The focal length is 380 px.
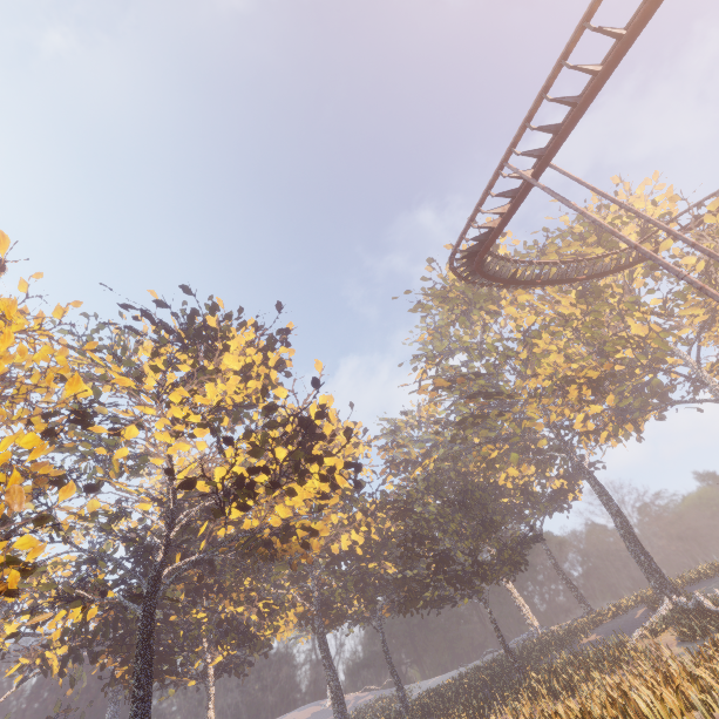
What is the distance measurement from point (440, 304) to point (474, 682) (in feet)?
130

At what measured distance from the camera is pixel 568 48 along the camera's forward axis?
1108 centimetres

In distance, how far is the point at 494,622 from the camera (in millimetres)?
32863

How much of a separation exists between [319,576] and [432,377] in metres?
28.1

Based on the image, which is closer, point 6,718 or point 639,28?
point 639,28

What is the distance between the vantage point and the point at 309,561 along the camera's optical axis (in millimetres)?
28988

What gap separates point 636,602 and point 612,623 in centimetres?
433

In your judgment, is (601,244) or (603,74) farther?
(601,244)

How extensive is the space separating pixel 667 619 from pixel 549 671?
9.76 meters

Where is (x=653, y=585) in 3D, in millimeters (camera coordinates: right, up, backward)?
(24314, -18728, -31270)

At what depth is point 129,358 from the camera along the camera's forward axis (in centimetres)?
2244

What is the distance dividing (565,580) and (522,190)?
49004 millimetres

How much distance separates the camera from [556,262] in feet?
88.2

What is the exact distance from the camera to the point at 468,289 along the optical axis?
43.2 m

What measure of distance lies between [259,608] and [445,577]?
18.3 meters

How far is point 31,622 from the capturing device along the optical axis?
18.8 ft

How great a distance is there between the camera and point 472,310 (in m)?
43.4

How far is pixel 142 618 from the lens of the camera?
1880 cm

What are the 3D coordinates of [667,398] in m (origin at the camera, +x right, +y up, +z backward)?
(32.03, -4.05, -39.45)

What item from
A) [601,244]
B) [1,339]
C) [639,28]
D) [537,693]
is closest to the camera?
[1,339]

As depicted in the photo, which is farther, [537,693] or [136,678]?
[537,693]

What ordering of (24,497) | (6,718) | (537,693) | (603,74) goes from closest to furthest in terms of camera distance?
(24,497) → (603,74) → (537,693) → (6,718)

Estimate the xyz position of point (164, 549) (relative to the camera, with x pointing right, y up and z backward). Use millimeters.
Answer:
(-11136, -10875, -21236)
